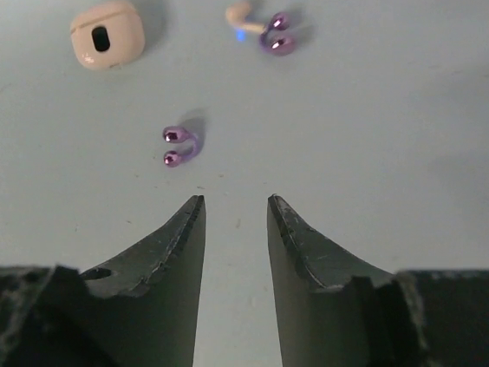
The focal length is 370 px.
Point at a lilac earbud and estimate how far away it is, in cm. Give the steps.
Pixel: (276, 41)
Edge pixels: (271, 20), (281, 55)
Span in pixels = √((281 - 271)² + (55 - 20)²) = 36 px
Real span ≈ 2.6 cm
Distance from the camera = focal length · real span / span in pixels = 370 · 2.6 / 36 = 26.7 cm
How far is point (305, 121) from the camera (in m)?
0.26
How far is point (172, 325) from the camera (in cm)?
7.0
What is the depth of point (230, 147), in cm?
26.8
